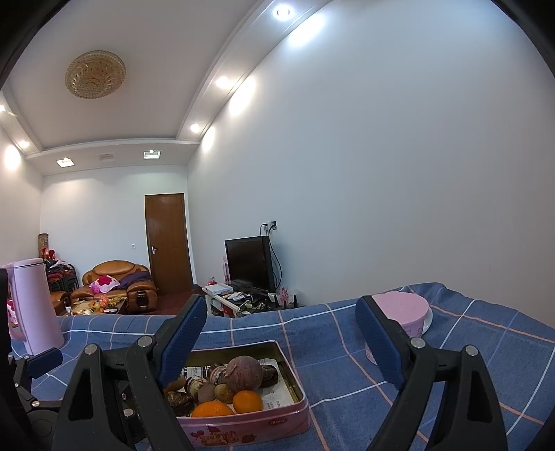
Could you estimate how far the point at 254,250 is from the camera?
177.1 centimetres

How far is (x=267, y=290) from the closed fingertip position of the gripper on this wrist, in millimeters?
1564

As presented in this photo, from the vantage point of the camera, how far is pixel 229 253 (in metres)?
2.17

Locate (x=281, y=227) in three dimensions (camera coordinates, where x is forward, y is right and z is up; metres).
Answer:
(1.695, 0.011, 0.092)

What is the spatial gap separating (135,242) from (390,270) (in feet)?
14.25

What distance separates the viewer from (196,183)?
3716mm

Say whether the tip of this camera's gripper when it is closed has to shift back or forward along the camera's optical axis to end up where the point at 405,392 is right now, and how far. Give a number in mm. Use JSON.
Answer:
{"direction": "back", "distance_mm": 83}

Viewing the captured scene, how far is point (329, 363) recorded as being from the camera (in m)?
0.28

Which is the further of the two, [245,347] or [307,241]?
[307,241]

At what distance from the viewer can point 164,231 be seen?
13.113ft

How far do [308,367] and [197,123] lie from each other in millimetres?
3614

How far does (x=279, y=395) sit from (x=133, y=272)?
386.3 cm

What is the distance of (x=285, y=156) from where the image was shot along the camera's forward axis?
1.59 m

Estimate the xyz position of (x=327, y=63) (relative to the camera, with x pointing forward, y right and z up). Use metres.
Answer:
(1.093, 0.332, 1.232)

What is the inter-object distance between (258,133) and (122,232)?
343.4cm

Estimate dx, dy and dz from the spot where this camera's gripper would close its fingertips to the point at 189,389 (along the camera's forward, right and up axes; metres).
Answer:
(0.070, -0.113, -0.151)

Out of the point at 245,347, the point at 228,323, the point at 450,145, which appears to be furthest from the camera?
the point at 450,145

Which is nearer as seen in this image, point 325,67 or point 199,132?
point 325,67

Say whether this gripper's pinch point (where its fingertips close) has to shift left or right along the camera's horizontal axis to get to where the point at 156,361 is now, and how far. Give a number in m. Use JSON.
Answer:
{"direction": "left", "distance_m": 0.047}

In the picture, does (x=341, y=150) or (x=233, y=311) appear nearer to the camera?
(x=341, y=150)

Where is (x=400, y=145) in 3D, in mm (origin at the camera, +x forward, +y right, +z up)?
(847, 589, 454)

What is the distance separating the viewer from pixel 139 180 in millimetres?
3705

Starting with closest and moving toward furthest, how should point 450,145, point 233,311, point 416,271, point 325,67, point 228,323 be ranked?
point 228,323
point 450,145
point 416,271
point 325,67
point 233,311

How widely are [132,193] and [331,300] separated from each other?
14.175 ft

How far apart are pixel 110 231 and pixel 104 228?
0.17 metres

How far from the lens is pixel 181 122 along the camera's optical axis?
2847 millimetres

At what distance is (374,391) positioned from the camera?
0.632ft
